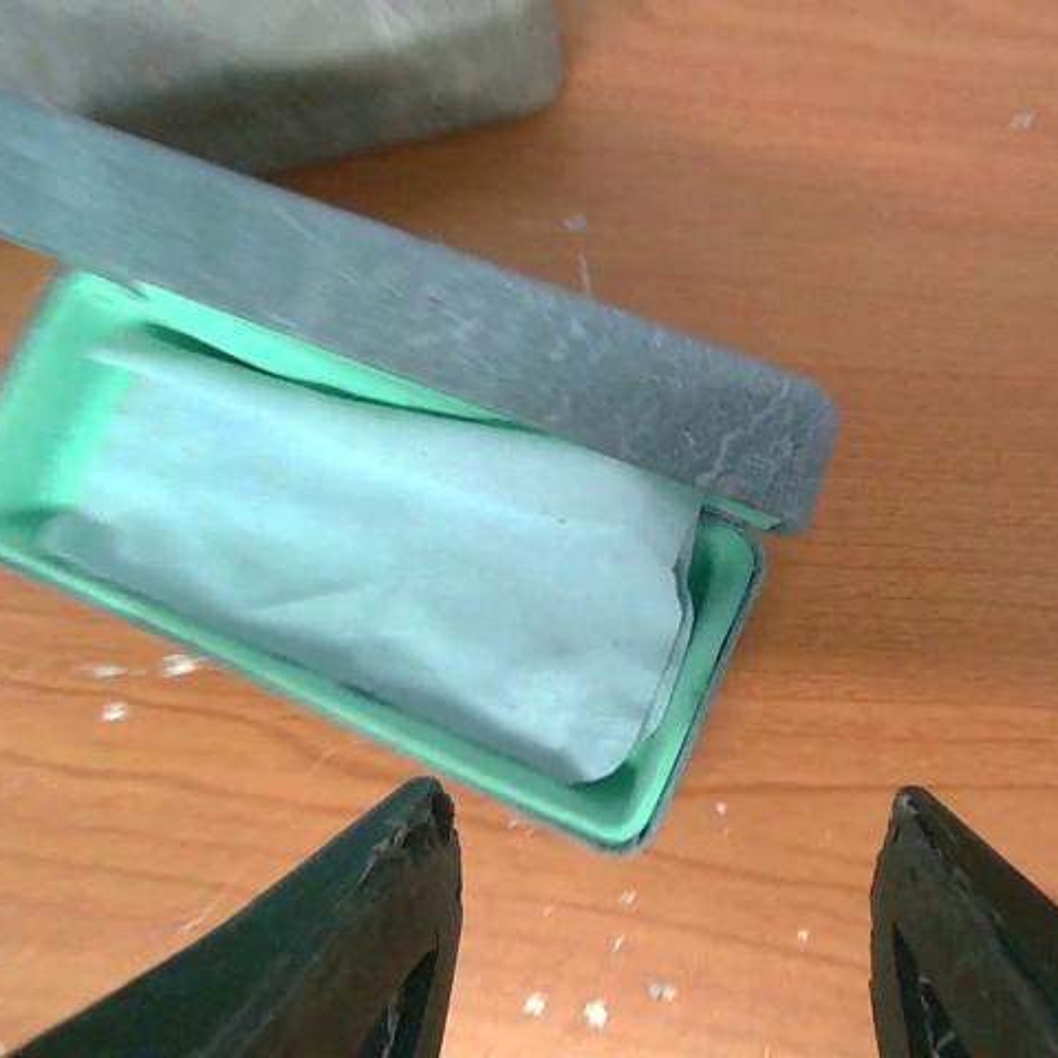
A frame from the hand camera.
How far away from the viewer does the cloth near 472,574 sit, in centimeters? 17.7 cm
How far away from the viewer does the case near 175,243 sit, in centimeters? 10.8 cm
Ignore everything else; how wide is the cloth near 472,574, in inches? 2.2 in
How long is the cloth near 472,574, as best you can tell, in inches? 5.3 in
